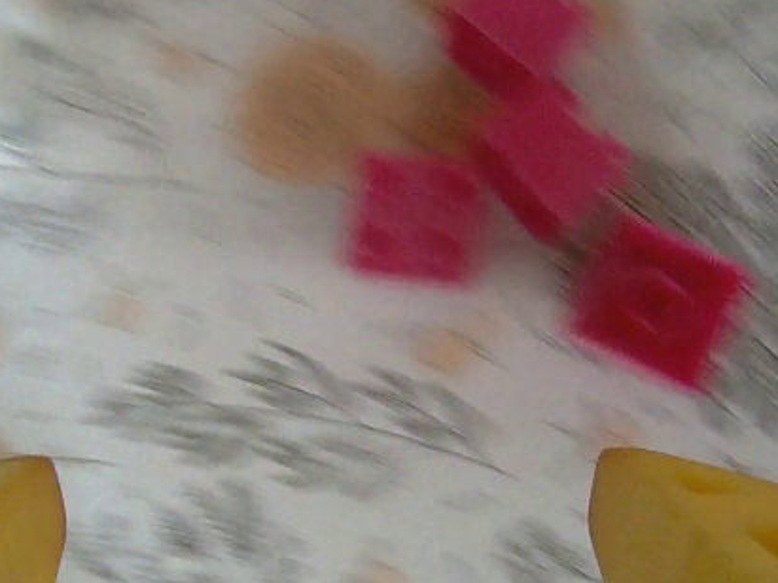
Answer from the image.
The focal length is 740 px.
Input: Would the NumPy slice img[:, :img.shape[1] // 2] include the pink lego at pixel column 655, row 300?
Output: No
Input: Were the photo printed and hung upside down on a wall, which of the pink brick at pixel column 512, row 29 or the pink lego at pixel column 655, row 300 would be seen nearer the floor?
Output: The pink brick
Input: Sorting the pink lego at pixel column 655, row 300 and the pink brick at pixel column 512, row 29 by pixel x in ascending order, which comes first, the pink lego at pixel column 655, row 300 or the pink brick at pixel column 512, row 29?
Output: The pink brick
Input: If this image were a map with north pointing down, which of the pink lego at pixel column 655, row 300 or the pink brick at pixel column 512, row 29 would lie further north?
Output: The pink lego
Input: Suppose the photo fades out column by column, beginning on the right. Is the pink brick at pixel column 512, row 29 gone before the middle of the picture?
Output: Yes
